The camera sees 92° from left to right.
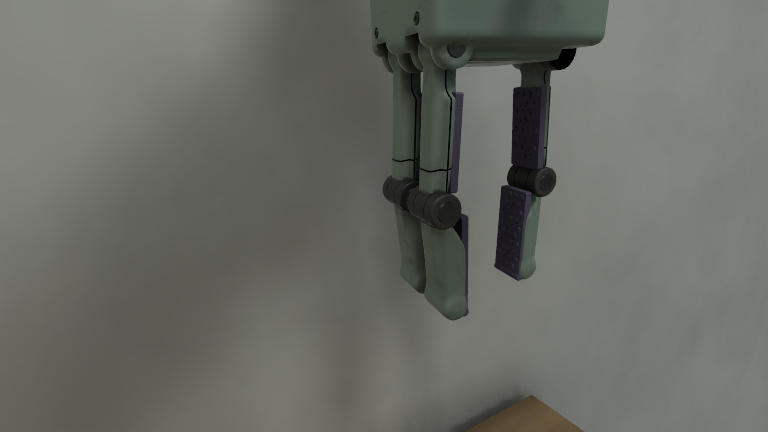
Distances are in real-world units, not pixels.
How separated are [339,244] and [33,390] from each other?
6.62 inches

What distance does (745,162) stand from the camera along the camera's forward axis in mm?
485

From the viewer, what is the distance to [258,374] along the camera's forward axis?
232mm

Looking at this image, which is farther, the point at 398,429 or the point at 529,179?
the point at 398,429

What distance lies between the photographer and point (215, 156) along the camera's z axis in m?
0.204

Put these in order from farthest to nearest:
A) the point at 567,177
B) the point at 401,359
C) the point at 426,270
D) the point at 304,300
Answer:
the point at 567,177, the point at 401,359, the point at 304,300, the point at 426,270

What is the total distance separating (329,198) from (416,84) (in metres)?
0.101

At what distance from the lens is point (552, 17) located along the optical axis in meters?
0.138

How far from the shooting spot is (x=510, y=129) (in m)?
0.297

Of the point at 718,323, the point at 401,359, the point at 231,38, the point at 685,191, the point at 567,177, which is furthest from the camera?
the point at 718,323

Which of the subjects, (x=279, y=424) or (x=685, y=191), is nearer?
(x=279, y=424)

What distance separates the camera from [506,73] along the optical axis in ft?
0.941

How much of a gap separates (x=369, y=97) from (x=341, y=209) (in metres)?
0.074

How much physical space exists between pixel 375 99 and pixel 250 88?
0.077 meters

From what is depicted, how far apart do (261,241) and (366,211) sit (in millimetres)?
69

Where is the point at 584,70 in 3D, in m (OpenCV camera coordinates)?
(0.174, -0.126, 0.325)

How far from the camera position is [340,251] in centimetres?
24.5

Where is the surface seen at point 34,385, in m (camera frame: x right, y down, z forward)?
(-0.170, 0.082, 0.182)

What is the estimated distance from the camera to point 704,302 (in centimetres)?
48.8

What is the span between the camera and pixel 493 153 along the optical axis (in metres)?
0.292

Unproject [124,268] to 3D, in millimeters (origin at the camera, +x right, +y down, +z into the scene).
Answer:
(-133, 27, 192)

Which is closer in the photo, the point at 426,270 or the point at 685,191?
the point at 426,270

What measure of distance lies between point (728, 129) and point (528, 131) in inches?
17.65
